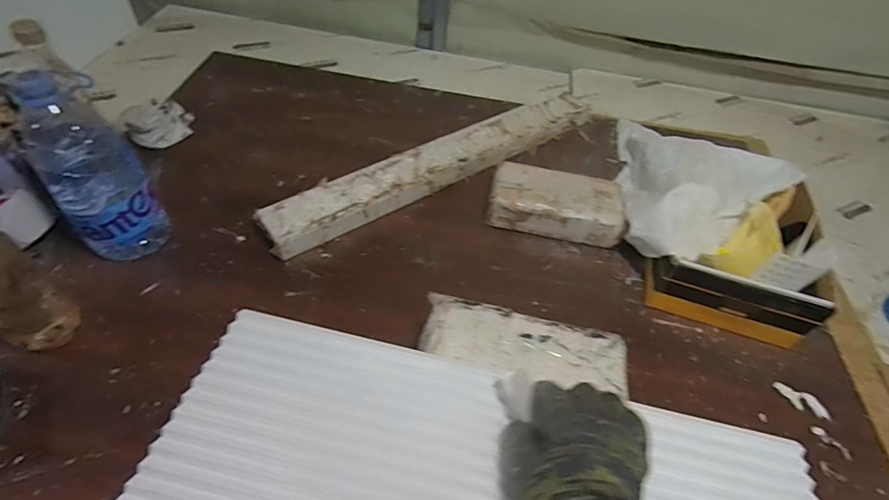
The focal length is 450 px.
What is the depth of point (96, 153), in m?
0.527
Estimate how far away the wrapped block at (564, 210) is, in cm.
73.8
